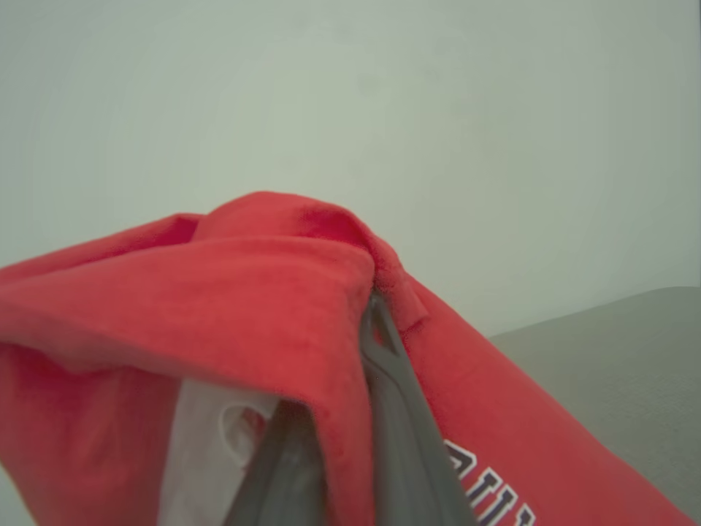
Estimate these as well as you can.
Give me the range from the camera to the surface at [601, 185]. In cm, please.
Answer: 80.4
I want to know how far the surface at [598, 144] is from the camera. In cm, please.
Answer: 78.9
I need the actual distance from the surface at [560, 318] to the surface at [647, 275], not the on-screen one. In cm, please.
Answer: 29.2
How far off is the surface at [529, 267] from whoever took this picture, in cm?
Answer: 78.3
